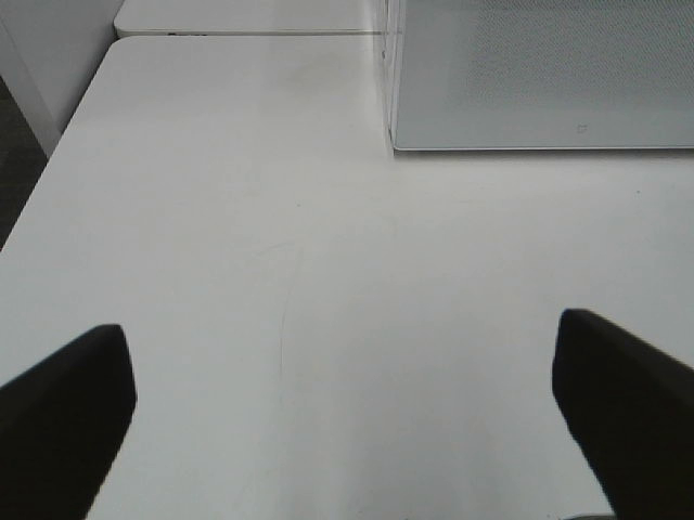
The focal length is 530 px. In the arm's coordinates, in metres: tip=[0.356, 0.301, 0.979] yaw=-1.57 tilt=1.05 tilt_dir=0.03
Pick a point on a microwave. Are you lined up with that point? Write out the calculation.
Microwave: at (485, 75)
Going straight down, the gripper lands: below the picture
Gap right in the picture ~ 0.113 m
Gap up in the picture ~ 0.338 m
Picture right, in the arm's axes = (cos(yaw), sin(yaw)) = (cos(-1.57), sin(-1.57)) = (0.001, -1.000)
Picture up, in the arm's axes = (-sin(yaw), cos(yaw)) = (1.000, 0.001)
Move = gap right * picture right + gap up * picture up = 0.113 * (0.001, -1.000) + 0.338 * (1.000, 0.001) = (0.338, -0.113) m
New position = tip + move = (0.356, 0.301) + (0.338, -0.113) = (0.694, 0.188) m
Distance to move = sqrt(0.338**2 + (-0.113)**2) = 0.356 m
Lined up (within 0.02 m)? 0.356 >= 0.02, so no
